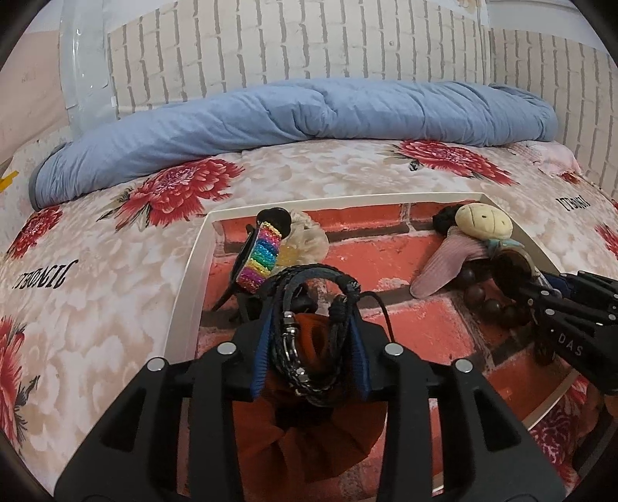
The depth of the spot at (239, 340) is 3 inches.
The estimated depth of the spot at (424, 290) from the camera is 7 inches.
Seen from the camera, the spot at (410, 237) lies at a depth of 9 inches.
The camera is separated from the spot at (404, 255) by 8 inches.
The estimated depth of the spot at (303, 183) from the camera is 13 inches.
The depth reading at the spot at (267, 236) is 7 inches.
